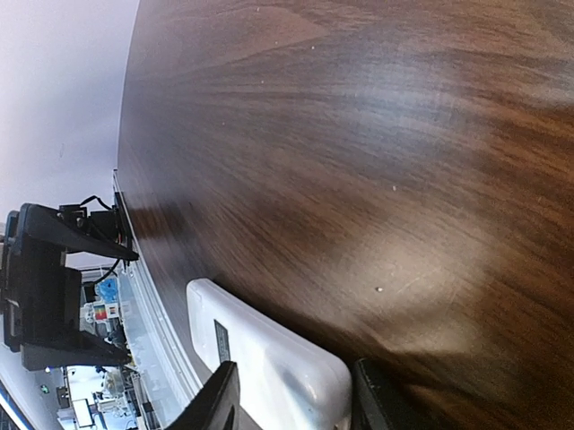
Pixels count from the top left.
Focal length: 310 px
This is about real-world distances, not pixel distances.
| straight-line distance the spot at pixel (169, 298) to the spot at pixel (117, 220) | 304 mm |
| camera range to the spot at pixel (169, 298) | 288 mm |
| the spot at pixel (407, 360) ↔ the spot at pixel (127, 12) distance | 749 mm |
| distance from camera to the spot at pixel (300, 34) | 107 mm |
